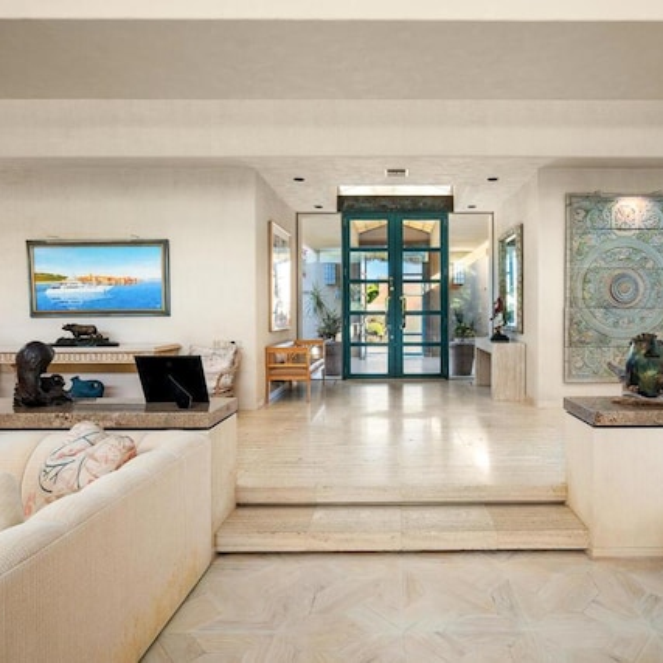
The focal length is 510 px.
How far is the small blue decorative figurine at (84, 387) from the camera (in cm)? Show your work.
Opposite edges: (69, 386), (105, 392)
Real size ≈ 23.7 cm
Size in the image = √((105 - 69)² + (392 - 386)²) = 36 px
Distance = focal length · real size / size in the image = 510 · 23.7 / 36 = 335.8 cm
